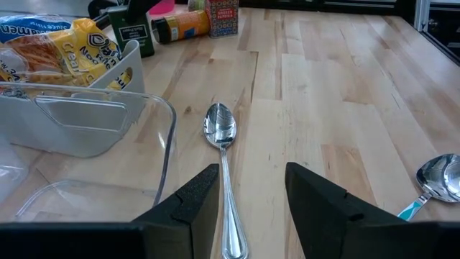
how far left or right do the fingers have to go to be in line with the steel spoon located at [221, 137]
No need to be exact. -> Left 1 in
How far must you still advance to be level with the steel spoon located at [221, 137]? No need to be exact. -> 6 in
